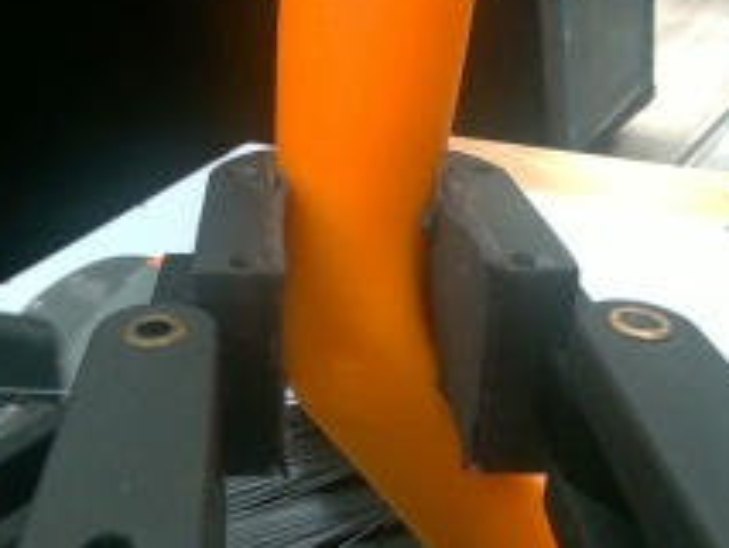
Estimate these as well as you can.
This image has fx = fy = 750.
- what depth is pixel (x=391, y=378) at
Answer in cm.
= 9.5
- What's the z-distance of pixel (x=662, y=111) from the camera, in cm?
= 206.1
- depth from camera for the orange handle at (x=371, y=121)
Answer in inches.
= 3.4
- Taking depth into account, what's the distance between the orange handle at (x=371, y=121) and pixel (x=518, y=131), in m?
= 1.551
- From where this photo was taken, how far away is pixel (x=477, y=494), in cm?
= 9.9
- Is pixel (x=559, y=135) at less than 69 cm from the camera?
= no
